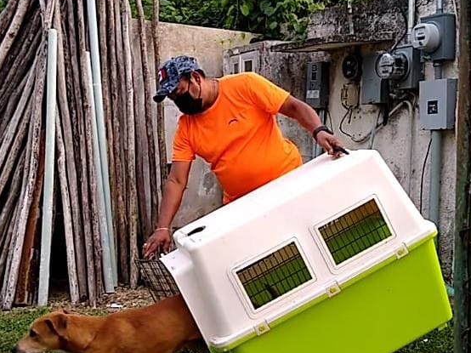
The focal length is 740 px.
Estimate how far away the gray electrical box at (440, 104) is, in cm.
533.6
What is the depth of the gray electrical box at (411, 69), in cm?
568.6
